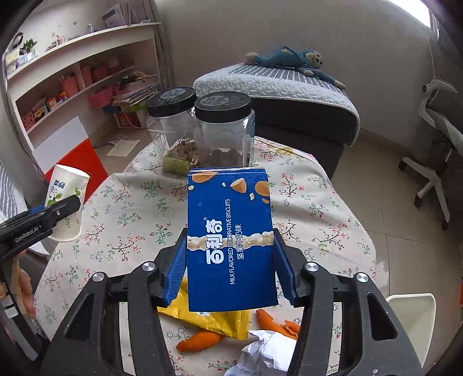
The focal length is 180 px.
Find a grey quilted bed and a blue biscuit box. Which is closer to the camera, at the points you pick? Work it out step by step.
Grey quilted bed: pixel (278, 84), depth ≈ 46.2 cm
Blue biscuit box: pixel (229, 239), depth ≈ 10.5 cm
Compare the depths: 10.5 < 46.2
Answer: blue biscuit box
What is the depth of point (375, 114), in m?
0.805
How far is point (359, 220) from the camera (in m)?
0.570
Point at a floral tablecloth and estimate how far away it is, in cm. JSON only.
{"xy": [130, 219], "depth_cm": 29.6}
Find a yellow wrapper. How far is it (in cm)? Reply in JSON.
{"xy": [220, 321], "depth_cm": 16.9}
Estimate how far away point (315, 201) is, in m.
0.304
